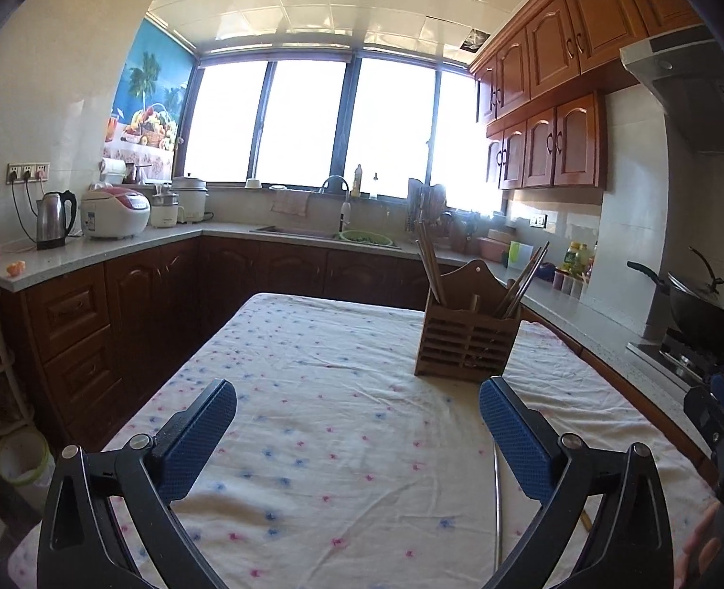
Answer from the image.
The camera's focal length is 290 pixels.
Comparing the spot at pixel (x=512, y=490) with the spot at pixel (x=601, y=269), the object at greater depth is the spot at pixel (x=601, y=269).
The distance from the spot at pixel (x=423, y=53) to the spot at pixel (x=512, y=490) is 2.57 m.
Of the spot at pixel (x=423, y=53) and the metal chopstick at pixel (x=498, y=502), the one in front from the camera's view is the metal chopstick at pixel (x=498, y=502).
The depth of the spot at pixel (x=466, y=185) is 2.03 m.
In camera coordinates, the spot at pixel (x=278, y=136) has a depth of 1.95 m.
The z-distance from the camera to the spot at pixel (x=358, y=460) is 0.26 m.
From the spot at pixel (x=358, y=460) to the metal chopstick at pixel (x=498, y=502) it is 0.15 m.
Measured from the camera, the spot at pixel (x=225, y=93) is 1.80 m away.
